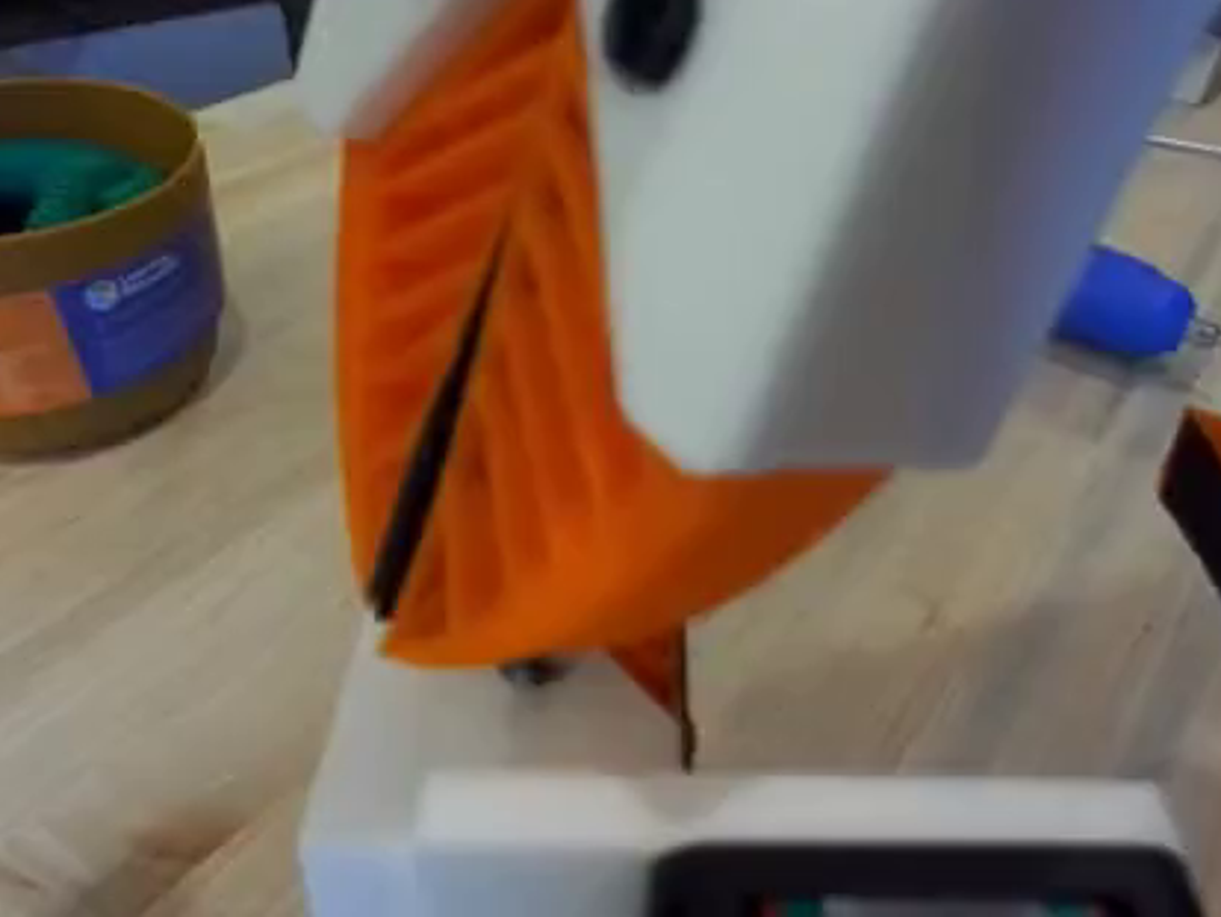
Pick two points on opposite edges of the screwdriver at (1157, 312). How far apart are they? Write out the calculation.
Physical size ≈ 3.8 cm
Edge pixels: (1141, 357), (1171, 277)
Size in the image = √((1171 - 1141)² + (357 - 277)²) = 85 px
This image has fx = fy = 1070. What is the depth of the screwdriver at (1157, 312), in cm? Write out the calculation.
Distance from the camera = focal length × physical size / size in the image = 1070 × 3.8 / 85 = 47.8 cm
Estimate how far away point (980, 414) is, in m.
0.099
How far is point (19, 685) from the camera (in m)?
0.326
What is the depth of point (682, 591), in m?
0.109
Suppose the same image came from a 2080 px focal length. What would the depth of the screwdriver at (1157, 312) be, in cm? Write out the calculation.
Distance from the camera = focal length × physical size / size in the image = 2080 × 3.8 / 85 = 93.0 cm
